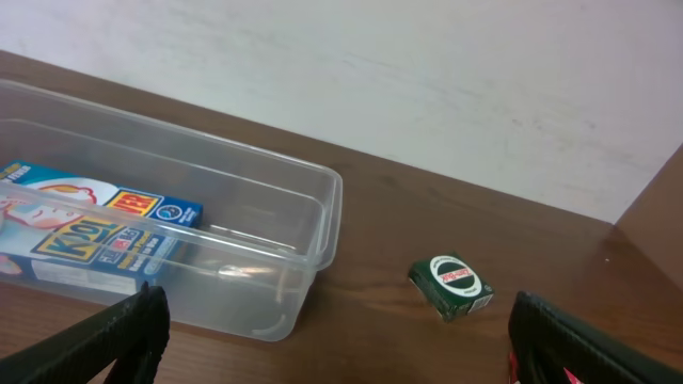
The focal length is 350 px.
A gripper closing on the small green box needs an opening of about 6.4 cm.
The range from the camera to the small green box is 33.8 cm.
